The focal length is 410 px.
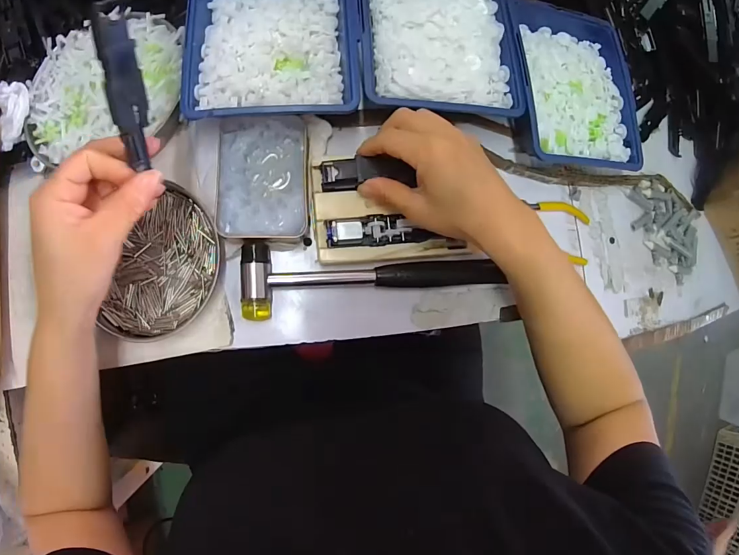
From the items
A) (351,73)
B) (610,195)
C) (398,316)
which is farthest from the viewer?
(610,195)

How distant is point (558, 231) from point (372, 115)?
212 mm

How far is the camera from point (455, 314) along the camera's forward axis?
352 mm

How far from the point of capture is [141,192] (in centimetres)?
20.5

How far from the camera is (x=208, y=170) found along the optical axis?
0.330 meters

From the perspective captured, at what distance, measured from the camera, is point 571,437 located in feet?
1.037

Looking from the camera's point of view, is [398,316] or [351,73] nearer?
[351,73]

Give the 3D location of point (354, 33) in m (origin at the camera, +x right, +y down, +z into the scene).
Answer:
(-0.006, -0.200, 0.294)

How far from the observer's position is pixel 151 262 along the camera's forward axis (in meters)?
0.311

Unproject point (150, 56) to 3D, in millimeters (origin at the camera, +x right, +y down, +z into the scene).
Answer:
(-190, -199, 287)

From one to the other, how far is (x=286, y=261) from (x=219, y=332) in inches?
3.22

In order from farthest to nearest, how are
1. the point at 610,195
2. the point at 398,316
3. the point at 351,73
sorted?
the point at 610,195
the point at 398,316
the point at 351,73

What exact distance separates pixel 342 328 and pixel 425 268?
0.277 feet

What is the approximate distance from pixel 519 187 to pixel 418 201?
0.145 meters

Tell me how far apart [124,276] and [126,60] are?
0.198 metres

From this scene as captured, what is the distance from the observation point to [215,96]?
288 millimetres

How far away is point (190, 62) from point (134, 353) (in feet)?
0.830

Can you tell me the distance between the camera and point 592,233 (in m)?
0.379

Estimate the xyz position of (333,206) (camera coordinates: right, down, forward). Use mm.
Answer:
(-28, -57, 322)

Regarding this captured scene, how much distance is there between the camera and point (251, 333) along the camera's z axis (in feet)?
1.073

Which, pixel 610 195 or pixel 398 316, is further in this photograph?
pixel 610 195

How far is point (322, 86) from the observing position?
308 mm
